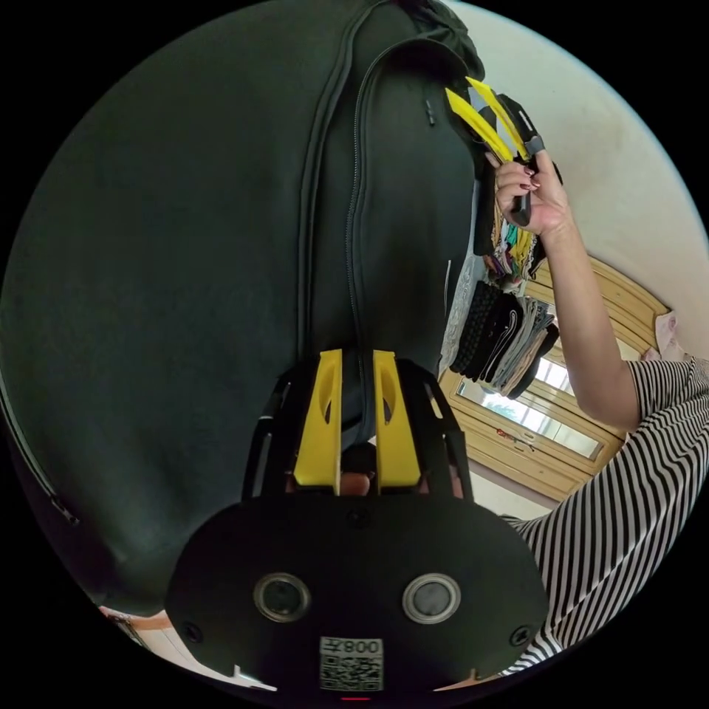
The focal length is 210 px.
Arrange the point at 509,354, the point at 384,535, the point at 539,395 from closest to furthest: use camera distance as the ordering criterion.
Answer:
the point at 384,535, the point at 509,354, the point at 539,395

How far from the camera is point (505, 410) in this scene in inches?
57.61

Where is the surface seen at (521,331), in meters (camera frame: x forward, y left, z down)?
(0.661, -0.652, -0.122)

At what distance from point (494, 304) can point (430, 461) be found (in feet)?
2.86

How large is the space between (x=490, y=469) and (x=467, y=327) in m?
1.74

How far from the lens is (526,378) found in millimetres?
687

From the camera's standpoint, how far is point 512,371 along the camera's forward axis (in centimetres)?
72.0

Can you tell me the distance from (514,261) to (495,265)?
5.42 inches

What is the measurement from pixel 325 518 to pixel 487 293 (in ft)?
2.96

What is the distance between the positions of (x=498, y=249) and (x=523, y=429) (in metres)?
1.59

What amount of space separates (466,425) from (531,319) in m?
1.35

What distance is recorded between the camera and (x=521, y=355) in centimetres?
68.4

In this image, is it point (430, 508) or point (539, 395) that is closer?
point (430, 508)

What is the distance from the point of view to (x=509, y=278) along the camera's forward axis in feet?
2.70

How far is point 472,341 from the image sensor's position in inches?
30.50

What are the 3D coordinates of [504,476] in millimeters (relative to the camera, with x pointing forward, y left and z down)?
(1547, -1459, 1121)

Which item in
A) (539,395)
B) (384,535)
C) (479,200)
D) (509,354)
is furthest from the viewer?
(539,395)

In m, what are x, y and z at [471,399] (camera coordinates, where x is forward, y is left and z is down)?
(1.670, -1.025, 0.333)

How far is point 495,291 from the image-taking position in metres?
0.69

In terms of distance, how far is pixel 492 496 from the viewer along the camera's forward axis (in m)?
1.45

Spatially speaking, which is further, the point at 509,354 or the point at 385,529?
the point at 509,354

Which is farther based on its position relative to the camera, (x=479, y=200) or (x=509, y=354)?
(x=509, y=354)

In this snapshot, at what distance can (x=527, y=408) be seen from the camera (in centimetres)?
133.3
